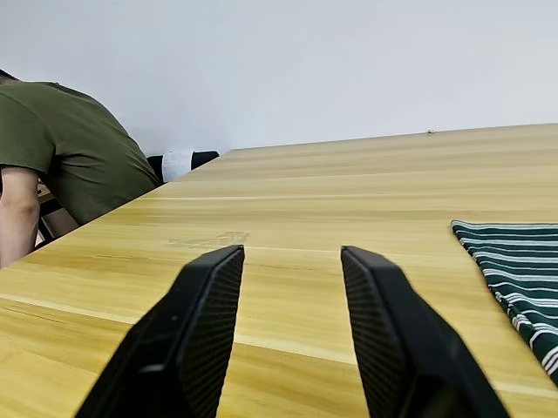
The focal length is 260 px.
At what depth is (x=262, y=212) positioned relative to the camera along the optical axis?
490mm

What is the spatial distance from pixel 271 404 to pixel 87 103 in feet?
3.333

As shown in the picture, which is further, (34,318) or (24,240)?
(24,240)

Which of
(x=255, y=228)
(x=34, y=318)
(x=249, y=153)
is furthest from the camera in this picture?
(x=249, y=153)

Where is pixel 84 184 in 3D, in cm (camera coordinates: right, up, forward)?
(-56.5, 11.9, 75.1)

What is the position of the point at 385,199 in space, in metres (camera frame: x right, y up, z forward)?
(0.183, 0.046, 0.470)

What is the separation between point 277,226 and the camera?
0.434 meters

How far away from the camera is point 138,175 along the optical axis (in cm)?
85.2

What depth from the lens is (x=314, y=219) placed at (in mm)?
439

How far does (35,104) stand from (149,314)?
929mm

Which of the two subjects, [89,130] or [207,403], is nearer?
[207,403]

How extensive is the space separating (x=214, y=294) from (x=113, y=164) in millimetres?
907

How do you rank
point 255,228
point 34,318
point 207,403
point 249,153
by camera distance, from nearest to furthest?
1. point 207,403
2. point 34,318
3. point 255,228
4. point 249,153

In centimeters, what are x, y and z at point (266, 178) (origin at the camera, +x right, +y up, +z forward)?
(-4.2, 11.9, 66.5)

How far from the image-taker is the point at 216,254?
0.277 feet

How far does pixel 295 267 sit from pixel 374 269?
263mm

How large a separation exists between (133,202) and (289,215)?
16.80 inches

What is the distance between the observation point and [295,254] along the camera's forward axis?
35.8 cm

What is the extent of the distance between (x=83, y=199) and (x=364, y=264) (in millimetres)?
908

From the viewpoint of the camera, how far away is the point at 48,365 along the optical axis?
0.243 meters

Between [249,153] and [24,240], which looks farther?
[249,153]

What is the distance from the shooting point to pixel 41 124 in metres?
0.676

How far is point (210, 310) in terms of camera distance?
66 millimetres
